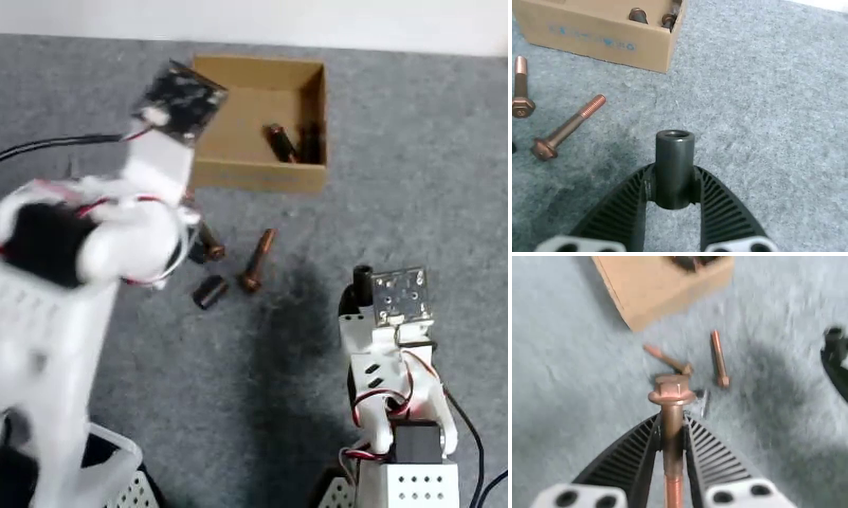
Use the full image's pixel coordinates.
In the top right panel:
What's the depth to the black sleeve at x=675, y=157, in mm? Approximately 110 mm.
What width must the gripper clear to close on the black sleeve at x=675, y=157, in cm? Approximately 1.8 cm.
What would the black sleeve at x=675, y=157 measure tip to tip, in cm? Approximately 3.9 cm.
